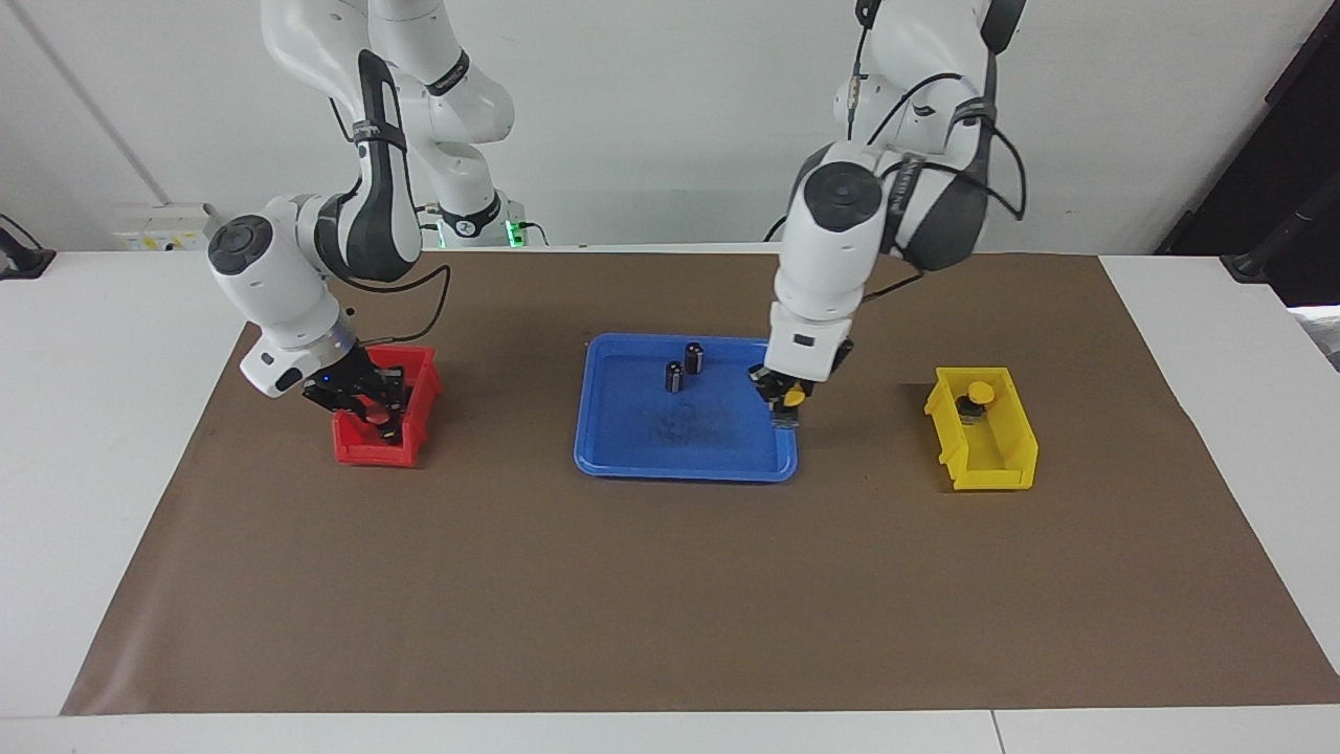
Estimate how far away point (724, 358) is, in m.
1.099
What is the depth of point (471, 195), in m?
1.234
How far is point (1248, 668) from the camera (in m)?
0.828
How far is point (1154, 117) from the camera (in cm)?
176.0
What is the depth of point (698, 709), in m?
0.783
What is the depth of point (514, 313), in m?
1.146
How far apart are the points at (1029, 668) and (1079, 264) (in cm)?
80.7
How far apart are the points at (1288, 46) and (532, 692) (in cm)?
224.5
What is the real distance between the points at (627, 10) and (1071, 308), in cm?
114.1
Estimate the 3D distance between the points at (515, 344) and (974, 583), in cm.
79.6
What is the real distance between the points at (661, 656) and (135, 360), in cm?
99.1
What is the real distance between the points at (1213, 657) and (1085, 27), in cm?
142.8
